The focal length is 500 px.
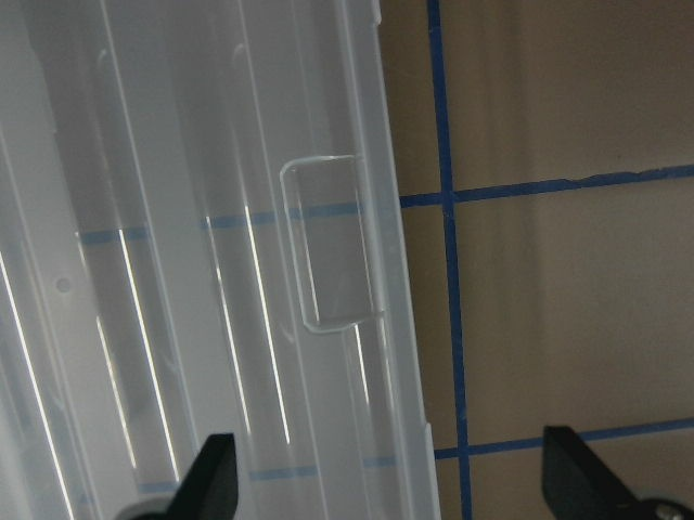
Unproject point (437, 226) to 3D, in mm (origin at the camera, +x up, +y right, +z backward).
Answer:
(29, 76, -436)

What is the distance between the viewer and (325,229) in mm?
411

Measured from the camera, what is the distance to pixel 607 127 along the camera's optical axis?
423 millimetres

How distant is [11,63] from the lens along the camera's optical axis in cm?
38.8

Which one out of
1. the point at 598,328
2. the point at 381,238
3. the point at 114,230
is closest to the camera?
the point at 381,238

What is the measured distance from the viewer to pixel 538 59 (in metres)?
0.41

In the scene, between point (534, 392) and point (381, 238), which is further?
point (534, 392)

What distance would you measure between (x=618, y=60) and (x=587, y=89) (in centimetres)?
3.4

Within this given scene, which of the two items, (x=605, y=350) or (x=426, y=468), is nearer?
(x=426, y=468)

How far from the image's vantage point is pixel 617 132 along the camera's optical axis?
0.42 meters

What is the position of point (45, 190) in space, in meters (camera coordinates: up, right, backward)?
(0.057, -0.246, -0.407)

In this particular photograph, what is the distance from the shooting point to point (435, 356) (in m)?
0.46

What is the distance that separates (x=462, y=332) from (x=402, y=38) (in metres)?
0.26

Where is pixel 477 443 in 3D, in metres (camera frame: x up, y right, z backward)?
(-0.174, 0.121, -0.478)

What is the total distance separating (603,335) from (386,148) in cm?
33.3

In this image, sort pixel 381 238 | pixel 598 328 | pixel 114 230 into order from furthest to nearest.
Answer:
pixel 598 328 > pixel 114 230 > pixel 381 238

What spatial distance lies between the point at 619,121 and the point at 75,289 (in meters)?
0.48

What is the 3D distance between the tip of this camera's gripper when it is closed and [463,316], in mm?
306

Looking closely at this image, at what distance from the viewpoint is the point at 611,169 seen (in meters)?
0.43

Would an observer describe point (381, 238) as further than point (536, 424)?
No

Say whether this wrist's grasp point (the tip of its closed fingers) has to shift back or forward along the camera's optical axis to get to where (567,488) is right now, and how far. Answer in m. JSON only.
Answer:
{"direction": "back", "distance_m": 0.031}

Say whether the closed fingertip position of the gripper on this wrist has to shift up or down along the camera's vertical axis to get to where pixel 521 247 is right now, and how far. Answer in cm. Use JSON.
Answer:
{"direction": "up", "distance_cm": 6.9}

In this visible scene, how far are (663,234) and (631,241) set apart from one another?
0.03 meters

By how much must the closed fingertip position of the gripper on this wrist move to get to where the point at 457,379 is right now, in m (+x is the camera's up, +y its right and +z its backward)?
(-0.053, 0.087, -0.304)

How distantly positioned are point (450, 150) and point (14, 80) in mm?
351

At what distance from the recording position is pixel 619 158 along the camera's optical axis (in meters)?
0.43

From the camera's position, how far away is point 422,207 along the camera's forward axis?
432 mm
